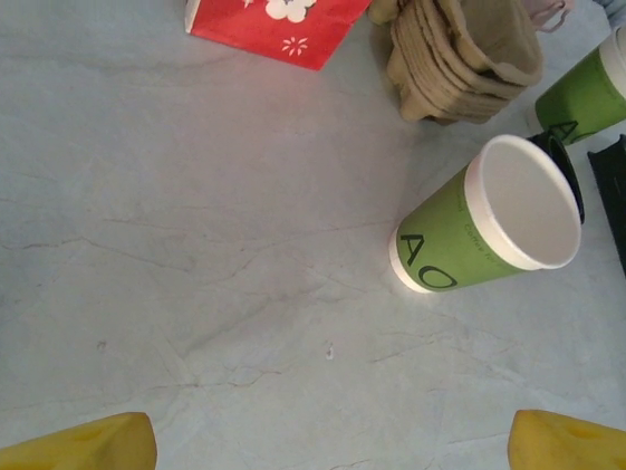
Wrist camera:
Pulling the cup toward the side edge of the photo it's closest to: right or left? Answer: Right.
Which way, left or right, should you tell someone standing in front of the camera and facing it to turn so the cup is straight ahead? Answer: Left.
